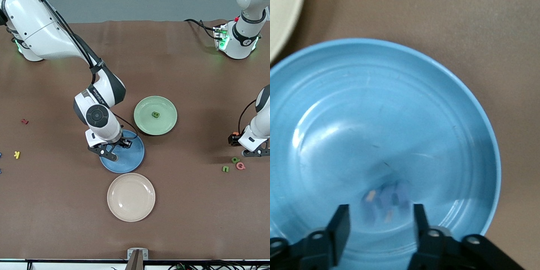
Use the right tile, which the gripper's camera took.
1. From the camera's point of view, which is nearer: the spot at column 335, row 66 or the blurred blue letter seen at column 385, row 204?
spot at column 335, row 66
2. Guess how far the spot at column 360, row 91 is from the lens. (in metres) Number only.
0.166
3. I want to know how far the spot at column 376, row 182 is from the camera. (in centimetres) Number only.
18.2
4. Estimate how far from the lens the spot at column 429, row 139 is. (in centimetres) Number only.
17.3
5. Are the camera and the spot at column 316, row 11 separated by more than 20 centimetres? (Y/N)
N
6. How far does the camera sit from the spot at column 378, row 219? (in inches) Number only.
7.5
